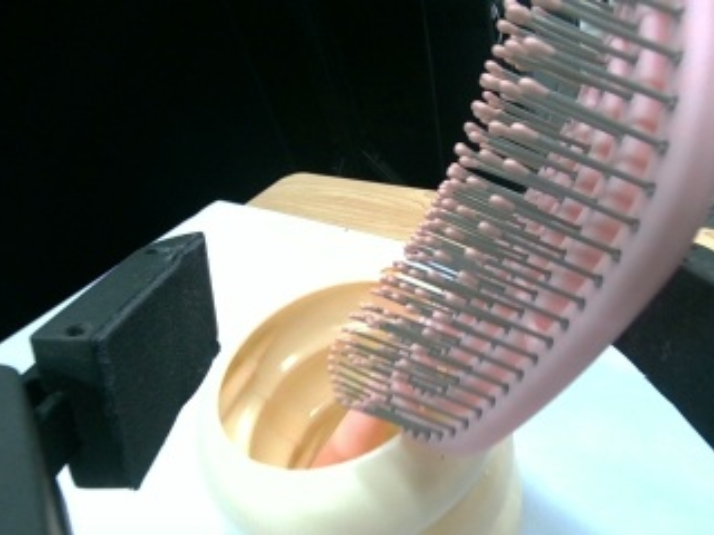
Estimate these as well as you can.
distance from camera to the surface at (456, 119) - 1318 millimeters
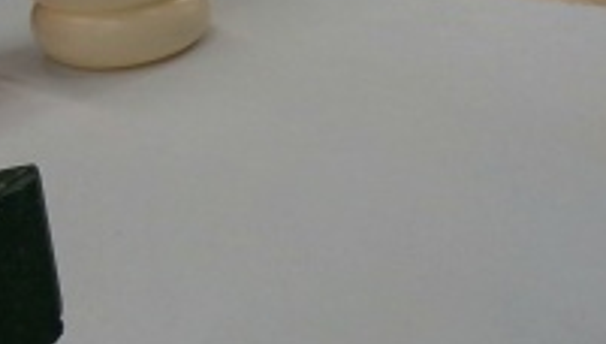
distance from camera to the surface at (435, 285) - 198 millimeters
